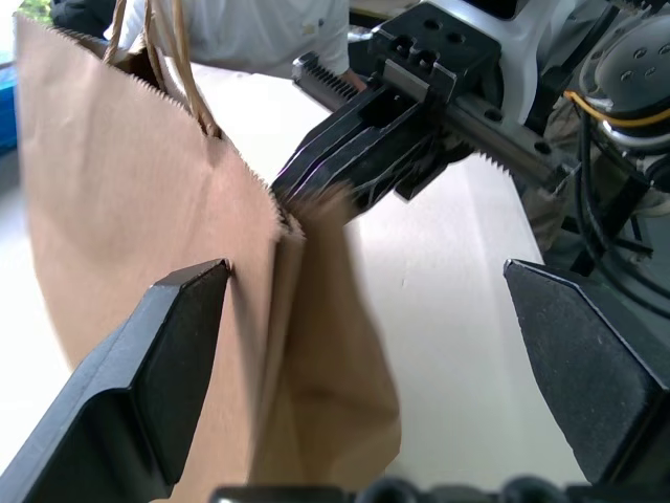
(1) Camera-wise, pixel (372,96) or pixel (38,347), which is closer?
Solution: pixel (372,96)
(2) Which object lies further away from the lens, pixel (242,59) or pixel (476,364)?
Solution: Pixel (242,59) sits farther back.
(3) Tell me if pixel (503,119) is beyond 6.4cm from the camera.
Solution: yes
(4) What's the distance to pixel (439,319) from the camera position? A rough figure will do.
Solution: 27cm.
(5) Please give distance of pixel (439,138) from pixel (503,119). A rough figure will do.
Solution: The distance is about 2cm.
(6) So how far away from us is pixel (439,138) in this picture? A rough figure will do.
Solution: It's 14cm away.
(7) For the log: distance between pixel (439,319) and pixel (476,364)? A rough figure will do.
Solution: Approximately 4cm.
